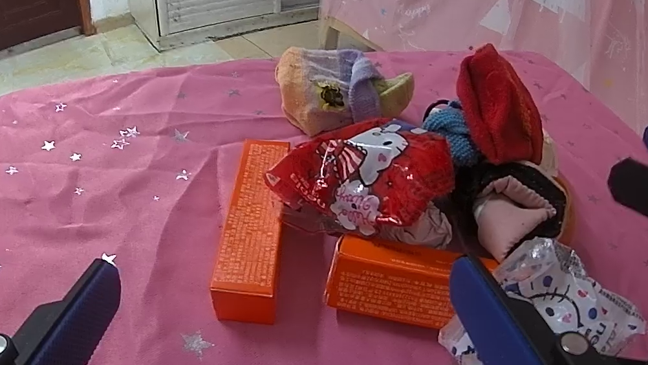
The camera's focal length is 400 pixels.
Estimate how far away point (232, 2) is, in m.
2.191
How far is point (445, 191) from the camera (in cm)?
14.9
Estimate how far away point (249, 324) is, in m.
0.148
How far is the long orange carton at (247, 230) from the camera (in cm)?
16.0
